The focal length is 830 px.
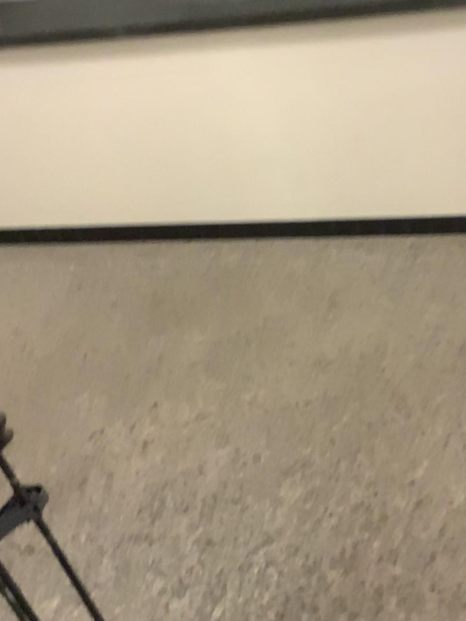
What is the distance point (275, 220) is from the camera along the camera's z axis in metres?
3.42

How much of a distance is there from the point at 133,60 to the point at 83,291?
101 centimetres

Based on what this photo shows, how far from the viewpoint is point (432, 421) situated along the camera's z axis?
2.61 m

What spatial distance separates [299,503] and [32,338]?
1411 mm

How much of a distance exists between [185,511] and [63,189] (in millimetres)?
1646

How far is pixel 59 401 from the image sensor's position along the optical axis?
3.04 meters

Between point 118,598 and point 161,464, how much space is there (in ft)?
1.53

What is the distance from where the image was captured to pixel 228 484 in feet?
8.52

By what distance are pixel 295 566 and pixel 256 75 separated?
1.73 meters

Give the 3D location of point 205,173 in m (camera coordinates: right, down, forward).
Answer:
(-0.11, -0.56, 3.37)

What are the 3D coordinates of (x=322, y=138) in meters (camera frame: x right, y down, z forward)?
(0.34, -0.66, 3.13)

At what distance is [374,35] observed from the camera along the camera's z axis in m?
2.80

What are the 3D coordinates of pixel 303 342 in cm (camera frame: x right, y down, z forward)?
(26, 12, 301)

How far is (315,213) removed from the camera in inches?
132

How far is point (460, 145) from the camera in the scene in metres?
3.00

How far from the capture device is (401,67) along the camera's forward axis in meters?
2.86

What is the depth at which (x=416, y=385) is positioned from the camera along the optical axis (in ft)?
8.97
